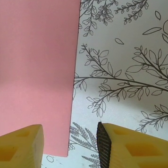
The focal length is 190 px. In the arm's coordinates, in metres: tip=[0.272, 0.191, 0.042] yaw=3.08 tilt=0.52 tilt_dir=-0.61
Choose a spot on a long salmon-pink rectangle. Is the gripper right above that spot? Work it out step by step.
Long salmon-pink rectangle: pixel (9, 33)
Going straight down, the gripper lands at: (92, 107)
Gap right in the image ≈ -0.057 m
Gap up in the image ≈ 0.050 m
Image right, in the arm's axes = (cos(yaw), sin(yaw)) = (cos(3.08), sin(3.08)) = (-0.998, 0.062)
Image up, in the arm's axes = (-sin(yaw), cos(yaw)) = (-0.062, -0.998)
Move = gap right × image right + gap up × image up = -0.057 × (-0.998, 0.062) + 0.050 × (-0.062, -0.998) = (0.054, -0.053) m
Goal = tip + move = (0.272, 0.191) + (0.054, -0.053) = (0.326, 0.138) m
Distance to move = √(0.054² + (-0.053)²) = 0.076 m
Lined up (within 0.02 m)? 0.076 ≥ 0.02, so no
